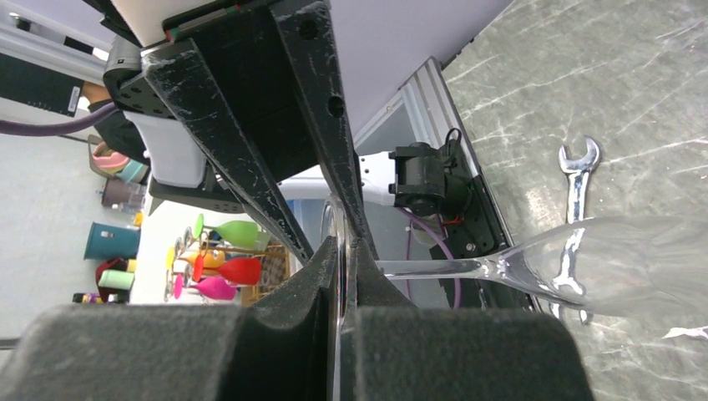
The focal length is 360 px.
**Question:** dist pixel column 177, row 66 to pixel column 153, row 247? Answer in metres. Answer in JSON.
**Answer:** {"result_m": 1.458}

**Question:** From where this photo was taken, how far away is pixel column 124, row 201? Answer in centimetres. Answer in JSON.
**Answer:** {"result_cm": 258.3}

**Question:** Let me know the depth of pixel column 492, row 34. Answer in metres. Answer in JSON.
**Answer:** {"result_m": 0.600}

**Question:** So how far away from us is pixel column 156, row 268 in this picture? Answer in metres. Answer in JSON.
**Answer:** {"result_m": 1.295}

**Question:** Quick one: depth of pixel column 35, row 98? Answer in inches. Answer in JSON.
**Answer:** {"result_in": 27.2}

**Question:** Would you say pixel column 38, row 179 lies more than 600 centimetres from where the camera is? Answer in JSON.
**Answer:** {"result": false}

